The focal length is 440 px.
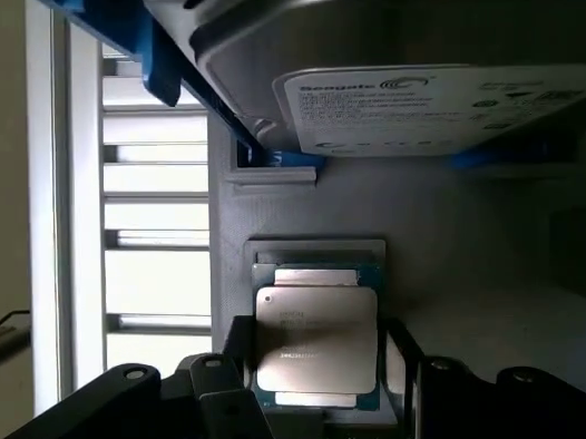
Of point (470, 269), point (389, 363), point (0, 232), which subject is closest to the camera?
point (389, 363)

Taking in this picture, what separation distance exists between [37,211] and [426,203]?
17.6cm

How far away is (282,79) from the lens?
7.2cm

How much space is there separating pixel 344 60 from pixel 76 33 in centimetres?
18.2

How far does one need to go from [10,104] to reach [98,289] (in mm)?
1108

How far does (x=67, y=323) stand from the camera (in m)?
0.206

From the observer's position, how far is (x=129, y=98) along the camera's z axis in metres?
0.197

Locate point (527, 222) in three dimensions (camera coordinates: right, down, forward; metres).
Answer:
(0.098, 0.001, 0.185)

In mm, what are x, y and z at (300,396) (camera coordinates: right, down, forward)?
(2, 57, 142)

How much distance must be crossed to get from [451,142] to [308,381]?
91 mm

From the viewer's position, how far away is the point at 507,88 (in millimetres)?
79

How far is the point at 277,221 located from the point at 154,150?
0.217ft

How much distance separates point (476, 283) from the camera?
188 millimetres

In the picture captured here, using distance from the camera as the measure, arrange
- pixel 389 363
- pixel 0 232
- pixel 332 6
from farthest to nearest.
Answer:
pixel 0 232 > pixel 389 363 > pixel 332 6

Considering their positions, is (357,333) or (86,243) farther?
(86,243)

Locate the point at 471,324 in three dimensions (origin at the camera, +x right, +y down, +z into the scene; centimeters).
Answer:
(7.6, 4.5, 19.0)

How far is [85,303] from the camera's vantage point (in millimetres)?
205

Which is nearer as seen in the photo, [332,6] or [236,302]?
[332,6]

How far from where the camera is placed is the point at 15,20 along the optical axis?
105.2 centimetres

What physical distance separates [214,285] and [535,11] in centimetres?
16.7

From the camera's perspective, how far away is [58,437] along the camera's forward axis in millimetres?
73

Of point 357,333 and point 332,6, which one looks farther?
point 357,333

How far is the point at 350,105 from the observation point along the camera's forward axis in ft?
0.296
